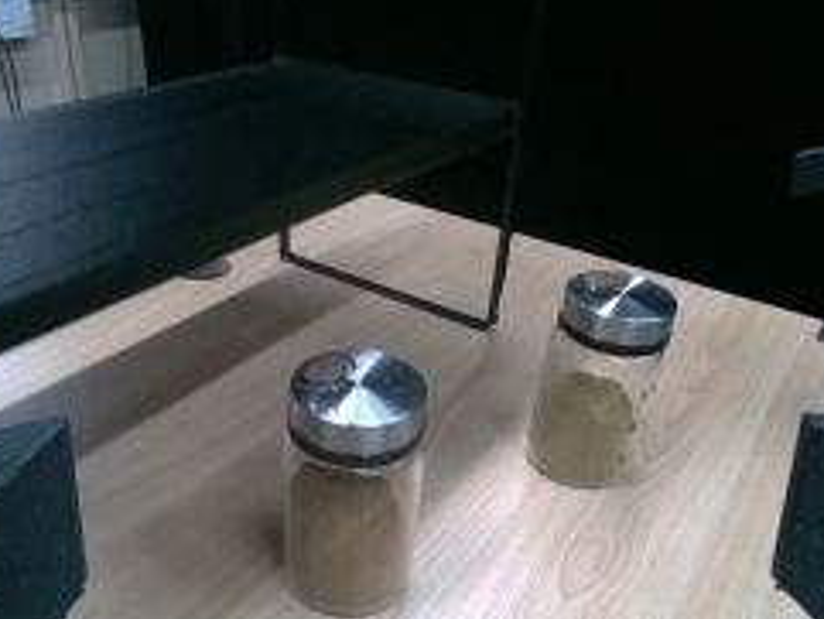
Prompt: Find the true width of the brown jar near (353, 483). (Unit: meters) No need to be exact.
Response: 0.07 m

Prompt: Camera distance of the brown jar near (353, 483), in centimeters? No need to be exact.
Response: 36 cm

